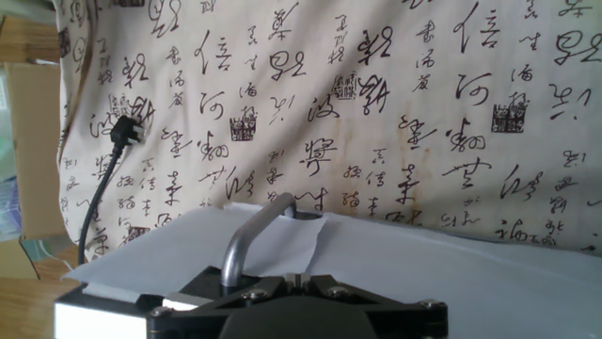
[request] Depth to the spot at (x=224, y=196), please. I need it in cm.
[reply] The spot at (x=224, y=196) sits about 50.6 cm away.
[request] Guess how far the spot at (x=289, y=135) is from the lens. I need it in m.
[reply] 0.485 m.
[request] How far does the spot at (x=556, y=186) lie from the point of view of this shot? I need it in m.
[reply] Maybe 0.429 m.
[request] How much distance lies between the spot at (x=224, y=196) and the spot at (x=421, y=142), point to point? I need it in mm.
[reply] Looks like 235 mm.
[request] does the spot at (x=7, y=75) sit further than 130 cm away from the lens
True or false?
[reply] false
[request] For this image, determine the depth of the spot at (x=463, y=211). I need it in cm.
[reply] It's 45.1 cm away.
